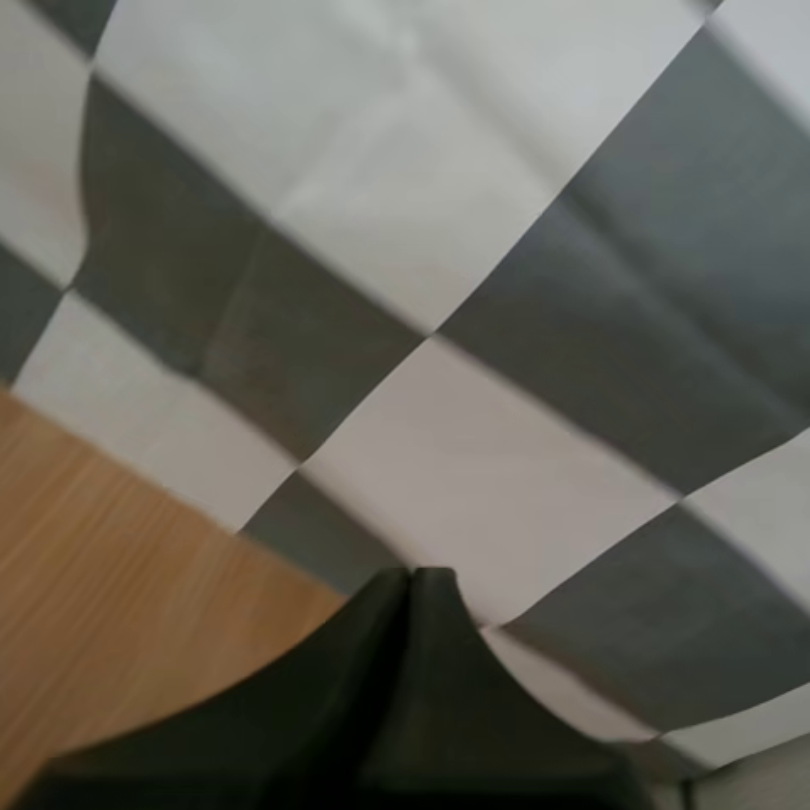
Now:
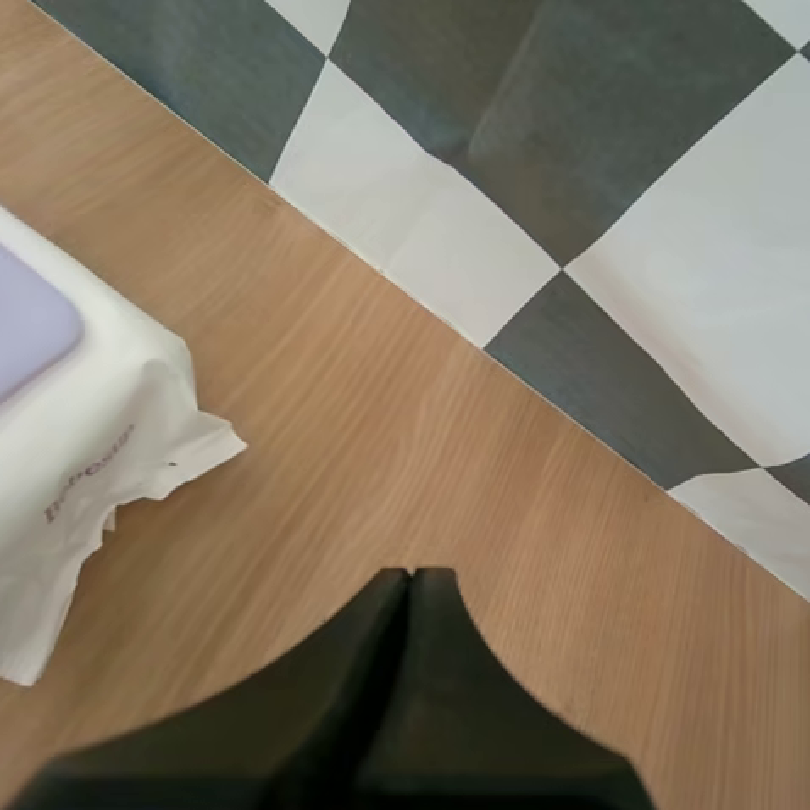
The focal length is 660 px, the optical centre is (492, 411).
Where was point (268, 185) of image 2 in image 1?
[9, 393]
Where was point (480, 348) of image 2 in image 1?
[233, 534]
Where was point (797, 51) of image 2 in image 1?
[431, 334]
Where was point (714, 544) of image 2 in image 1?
hidden
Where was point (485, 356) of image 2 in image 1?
[239, 541]
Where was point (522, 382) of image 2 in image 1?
[279, 559]
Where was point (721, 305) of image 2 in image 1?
[426, 501]
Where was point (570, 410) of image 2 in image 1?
[326, 582]
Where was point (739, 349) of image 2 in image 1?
[449, 534]
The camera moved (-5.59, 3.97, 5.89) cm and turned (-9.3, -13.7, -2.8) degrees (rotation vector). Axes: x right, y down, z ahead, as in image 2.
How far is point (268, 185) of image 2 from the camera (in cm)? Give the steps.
Match in image 1: (9, 393)
Lens distortion: small
With the camera's turn undone = (9, 393) rotated by (9.3, 13.7, 2.8) degrees = (216, 276)
Shift in y = 276 - 185 = 91 px
Pixels from centre = 276 - 411 = -135 px
Depth = (focal length * move down - pixels from centre * move ahead) / shift = (660 * 3.97 - (-135) * 5.89) / 91 = (2620.2 - (-795.15)) / 91 = 3415.35 / 91 = 37.5 cm
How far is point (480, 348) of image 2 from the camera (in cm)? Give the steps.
Match in image 1: (233, 534)
Lens distortion: small
With the camera's turn undone = (233, 534) rotated by (9.3, 13.7, 2.8) degrees = (402, 413)
Shift in x = 402 - 480 = -78 px
Pixels from centre = 402 - 492 = -90 px
Depth = (focal length * move right - pixels from centre * move ahead) / shift = (660 * (-5.59) - (-90) * 5.89) / (-78) = (-3689.4 - (-530.1)) / (-78) = -3159.3 / (-78) = 40.5 cm
